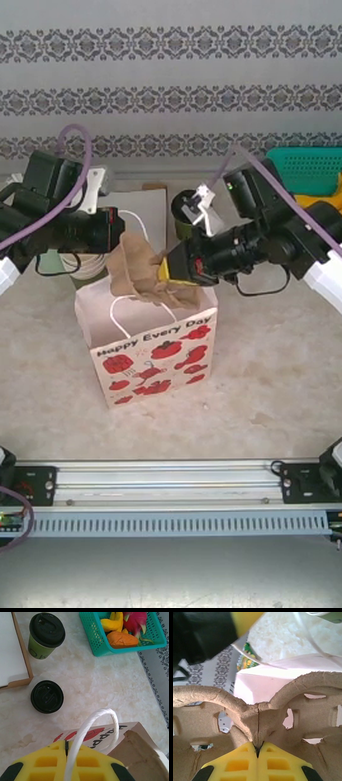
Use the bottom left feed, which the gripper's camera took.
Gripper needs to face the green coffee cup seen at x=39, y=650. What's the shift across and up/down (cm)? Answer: Left: 7.2 cm and up: 2.5 cm.
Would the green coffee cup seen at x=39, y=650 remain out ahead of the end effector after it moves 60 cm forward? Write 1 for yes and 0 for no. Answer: 0
